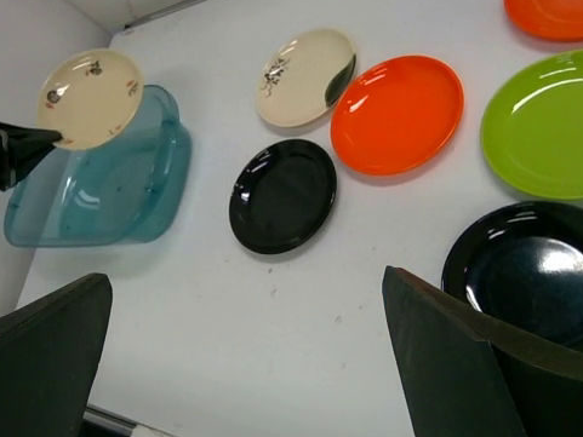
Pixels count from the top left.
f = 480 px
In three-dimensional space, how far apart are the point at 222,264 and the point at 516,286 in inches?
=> I get 13.2 in.
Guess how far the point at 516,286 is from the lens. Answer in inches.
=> I'd say 16.6 in.
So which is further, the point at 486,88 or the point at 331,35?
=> The point at 331,35 is further away.
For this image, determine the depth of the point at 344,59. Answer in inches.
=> Approximately 24.2 in.
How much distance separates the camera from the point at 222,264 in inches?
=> Somewhere near 23.7 in.
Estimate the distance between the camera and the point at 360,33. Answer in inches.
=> It's 24.7 in away.
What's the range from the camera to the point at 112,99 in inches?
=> Looks like 23.6 in.
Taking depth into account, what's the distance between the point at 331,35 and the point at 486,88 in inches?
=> Looks like 9.0 in.
